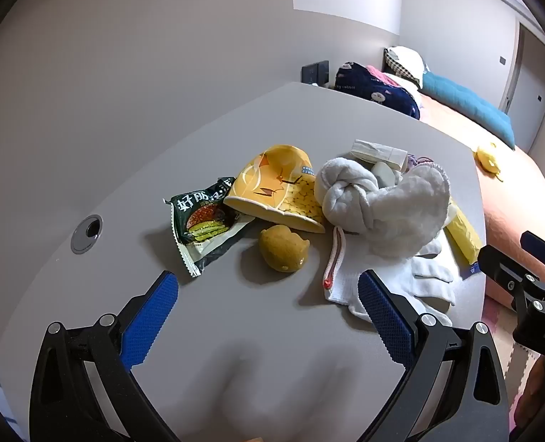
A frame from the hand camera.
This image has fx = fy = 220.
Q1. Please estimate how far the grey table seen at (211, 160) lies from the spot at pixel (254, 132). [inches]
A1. approximately 3.6in

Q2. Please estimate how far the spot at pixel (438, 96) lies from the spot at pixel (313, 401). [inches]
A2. approximately 83.5in

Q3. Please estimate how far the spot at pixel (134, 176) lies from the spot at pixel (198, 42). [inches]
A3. approximately 9.5in

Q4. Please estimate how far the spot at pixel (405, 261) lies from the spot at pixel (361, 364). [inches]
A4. approximately 4.2in

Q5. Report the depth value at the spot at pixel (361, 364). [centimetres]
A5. approximately 13.7cm

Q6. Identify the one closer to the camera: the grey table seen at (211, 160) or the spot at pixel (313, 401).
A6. the spot at pixel (313, 401)

